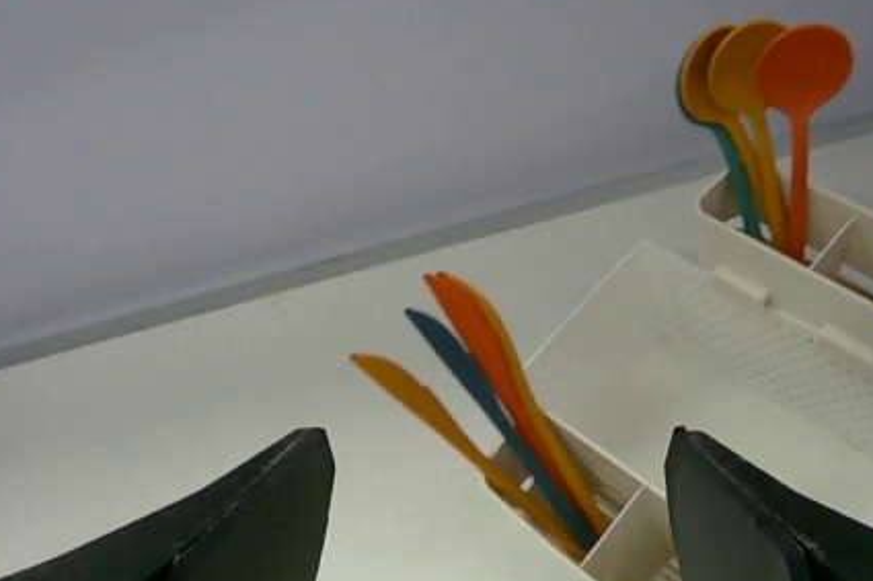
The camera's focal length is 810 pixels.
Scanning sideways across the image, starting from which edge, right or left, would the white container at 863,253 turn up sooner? right
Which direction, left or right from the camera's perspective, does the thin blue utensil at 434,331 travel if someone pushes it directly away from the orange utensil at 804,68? left
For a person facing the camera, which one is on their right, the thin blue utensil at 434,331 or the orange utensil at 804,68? the thin blue utensil
